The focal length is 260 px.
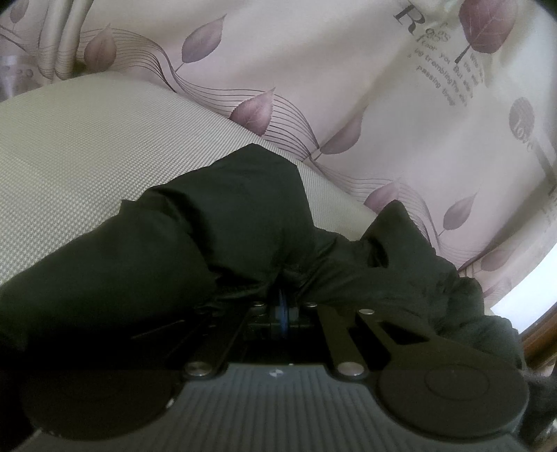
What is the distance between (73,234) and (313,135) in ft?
1.065

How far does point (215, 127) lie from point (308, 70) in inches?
5.89

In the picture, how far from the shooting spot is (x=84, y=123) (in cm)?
18.7

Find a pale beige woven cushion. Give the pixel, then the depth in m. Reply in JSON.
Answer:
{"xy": [86, 146], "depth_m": 0.173}

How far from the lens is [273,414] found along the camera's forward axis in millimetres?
45

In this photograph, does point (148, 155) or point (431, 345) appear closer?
point (431, 345)

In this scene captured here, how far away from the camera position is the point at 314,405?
4.7 centimetres

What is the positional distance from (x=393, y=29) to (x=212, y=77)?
267 millimetres

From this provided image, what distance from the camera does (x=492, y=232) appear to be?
1.309ft

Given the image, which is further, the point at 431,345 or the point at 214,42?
the point at 214,42

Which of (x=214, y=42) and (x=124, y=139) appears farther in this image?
(x=214, y=42)

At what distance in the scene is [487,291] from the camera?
1.601 ft

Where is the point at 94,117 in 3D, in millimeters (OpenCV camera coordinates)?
(-187, -120, 201)

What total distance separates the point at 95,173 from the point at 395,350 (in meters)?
0.216

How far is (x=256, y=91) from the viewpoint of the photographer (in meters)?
0.329

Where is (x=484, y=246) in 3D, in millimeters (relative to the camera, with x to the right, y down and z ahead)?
(453, 29, 422)

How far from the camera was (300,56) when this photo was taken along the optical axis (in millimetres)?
288

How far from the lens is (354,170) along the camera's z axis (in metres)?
0.373
